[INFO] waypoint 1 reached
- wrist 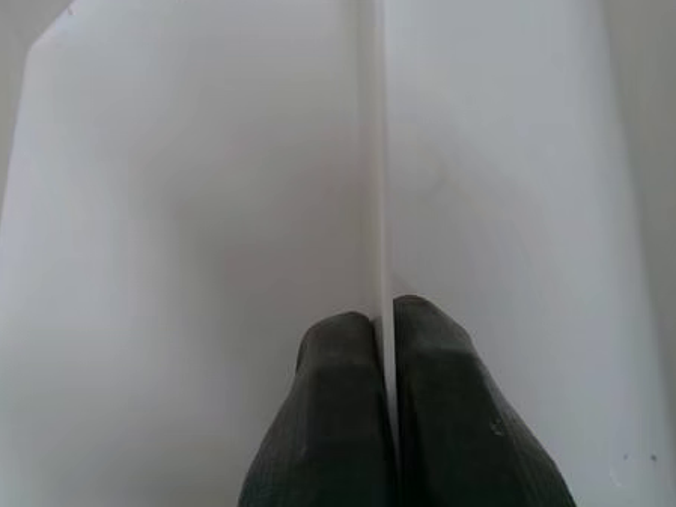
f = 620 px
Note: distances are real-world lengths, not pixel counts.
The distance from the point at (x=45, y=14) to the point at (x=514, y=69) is 134 millimeters.
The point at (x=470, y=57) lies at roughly 134 millimeters from the camera.
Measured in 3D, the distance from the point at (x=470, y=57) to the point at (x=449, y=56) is 5 millimeters.
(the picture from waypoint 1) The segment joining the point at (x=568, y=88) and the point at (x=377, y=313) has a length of 67 millimeters.
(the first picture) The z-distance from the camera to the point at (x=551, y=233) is 101 millimeters.
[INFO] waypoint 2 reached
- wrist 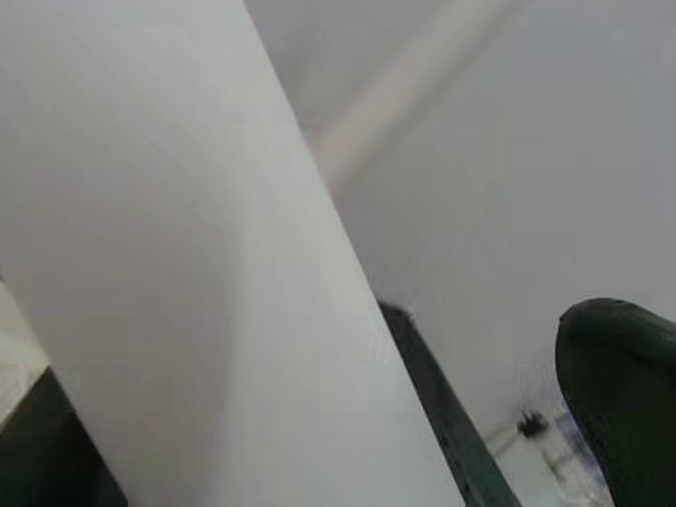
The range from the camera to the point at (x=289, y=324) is 64 millimeters.
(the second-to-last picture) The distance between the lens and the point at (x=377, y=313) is 79 millimeters.
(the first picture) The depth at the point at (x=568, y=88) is 118 millimeters.
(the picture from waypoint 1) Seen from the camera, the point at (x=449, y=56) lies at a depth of 136 millimeters.
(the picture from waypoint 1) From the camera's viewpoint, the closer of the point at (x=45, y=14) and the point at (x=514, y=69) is the point at (x=514, y=69).
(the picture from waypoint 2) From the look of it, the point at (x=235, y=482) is 60 millimeters from the camera.
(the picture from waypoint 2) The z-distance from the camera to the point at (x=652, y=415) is 73 millimeters.
